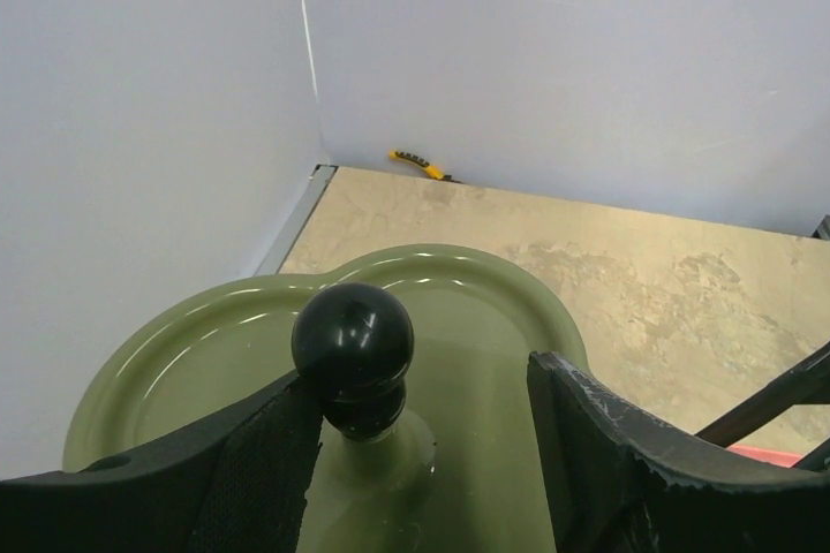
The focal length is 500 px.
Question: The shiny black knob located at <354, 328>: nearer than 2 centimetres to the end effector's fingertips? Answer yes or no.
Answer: no

